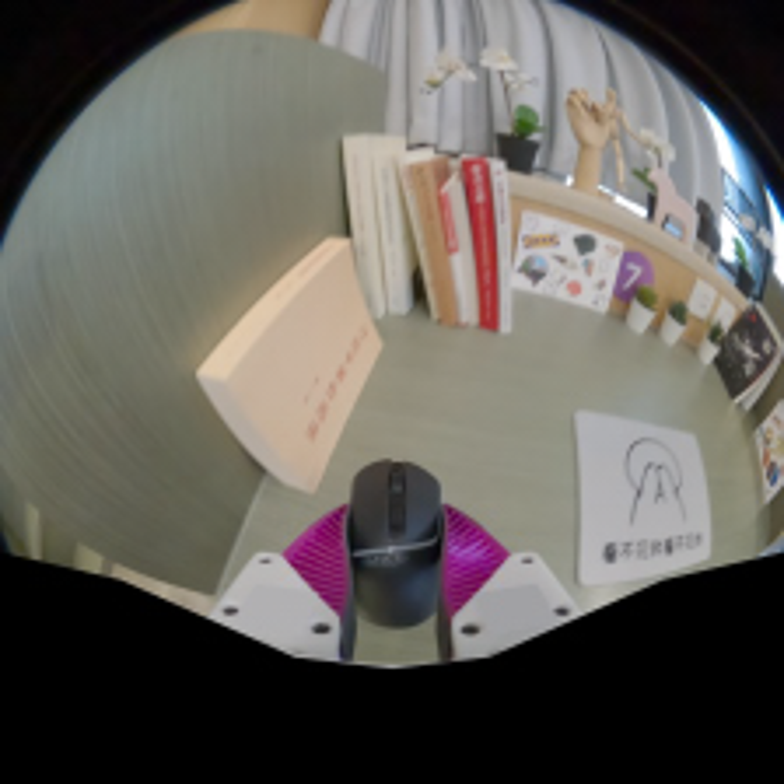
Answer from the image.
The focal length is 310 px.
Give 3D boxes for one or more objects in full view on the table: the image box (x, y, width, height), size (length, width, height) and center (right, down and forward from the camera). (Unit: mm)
white book: [196, 238, 186, 256]; [204, 55, 144]; [-67, -28, 275] mm

